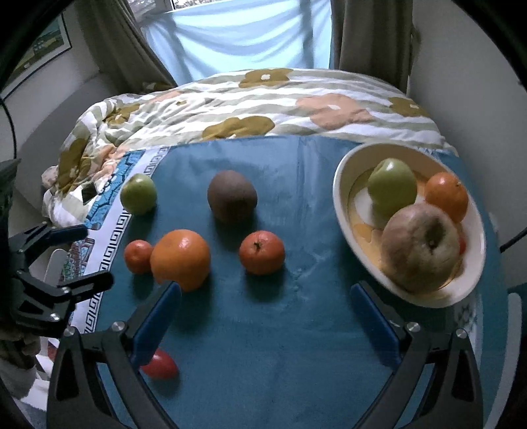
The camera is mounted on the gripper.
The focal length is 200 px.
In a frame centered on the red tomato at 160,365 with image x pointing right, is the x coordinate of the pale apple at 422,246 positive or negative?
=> positive
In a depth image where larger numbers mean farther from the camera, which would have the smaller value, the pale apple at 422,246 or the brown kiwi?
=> the pale apple
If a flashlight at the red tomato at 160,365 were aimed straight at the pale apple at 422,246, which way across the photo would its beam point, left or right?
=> right
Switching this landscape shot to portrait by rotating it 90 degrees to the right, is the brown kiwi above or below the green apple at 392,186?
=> above
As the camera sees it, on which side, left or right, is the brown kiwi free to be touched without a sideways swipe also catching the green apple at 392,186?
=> left
